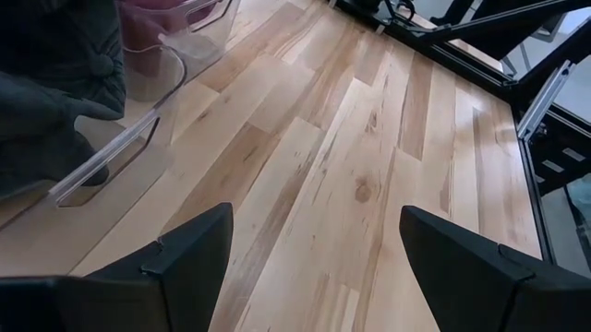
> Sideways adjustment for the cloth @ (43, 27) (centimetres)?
Left 18.0 cm.
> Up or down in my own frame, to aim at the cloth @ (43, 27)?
Up.
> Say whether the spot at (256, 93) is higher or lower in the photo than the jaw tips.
Higher.
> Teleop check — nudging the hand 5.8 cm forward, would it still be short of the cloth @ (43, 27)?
Yes.
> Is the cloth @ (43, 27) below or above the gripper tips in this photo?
Above.
